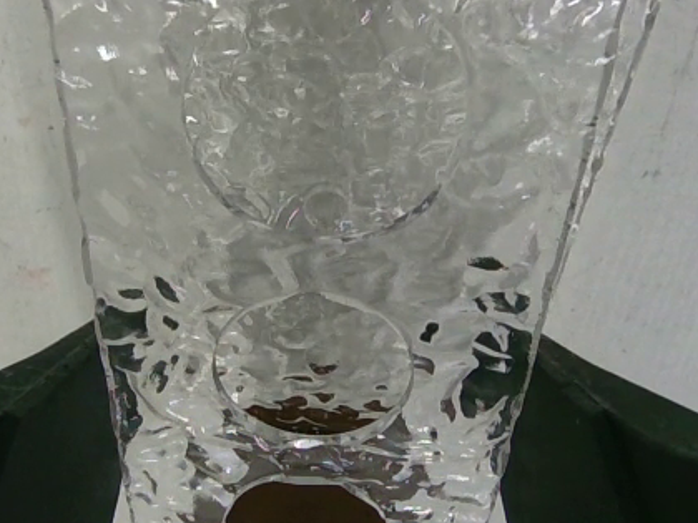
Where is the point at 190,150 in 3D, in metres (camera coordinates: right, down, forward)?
(-0.022, -0.015, 0.088)

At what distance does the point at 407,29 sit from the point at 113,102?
40 mm

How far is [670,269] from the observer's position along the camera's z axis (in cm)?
20.8

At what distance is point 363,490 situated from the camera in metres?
0.127

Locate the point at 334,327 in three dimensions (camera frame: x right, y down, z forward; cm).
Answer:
(-0.2, 1.0, 10.4)

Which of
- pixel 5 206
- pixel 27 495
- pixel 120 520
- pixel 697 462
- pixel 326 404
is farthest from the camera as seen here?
pixel 120 520

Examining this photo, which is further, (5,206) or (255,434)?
(5,206)

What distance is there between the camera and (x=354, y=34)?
0.262ft

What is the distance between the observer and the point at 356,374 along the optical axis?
4.32 inches

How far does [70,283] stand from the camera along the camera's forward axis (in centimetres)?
21.4

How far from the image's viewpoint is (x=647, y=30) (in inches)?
6.56

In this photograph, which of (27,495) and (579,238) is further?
(579,238)

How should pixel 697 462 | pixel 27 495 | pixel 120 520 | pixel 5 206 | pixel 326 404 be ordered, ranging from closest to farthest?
pixel 697 462
pixel 27 495
pixel 326 404
pixel 5 206
pixel 120 520

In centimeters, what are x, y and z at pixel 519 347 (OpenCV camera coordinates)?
(2.8, 1.4, 11.0)

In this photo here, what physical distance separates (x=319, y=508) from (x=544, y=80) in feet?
0.299

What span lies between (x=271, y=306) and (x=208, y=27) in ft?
0.140

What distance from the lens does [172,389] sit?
0.113m

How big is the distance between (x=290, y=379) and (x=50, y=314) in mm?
145

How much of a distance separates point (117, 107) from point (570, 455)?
8.0cm

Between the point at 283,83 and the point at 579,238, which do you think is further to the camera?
the point at 579,238

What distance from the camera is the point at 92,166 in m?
0.091

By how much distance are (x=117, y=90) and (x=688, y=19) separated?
0.148 metres

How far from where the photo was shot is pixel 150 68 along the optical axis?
8.3 cm
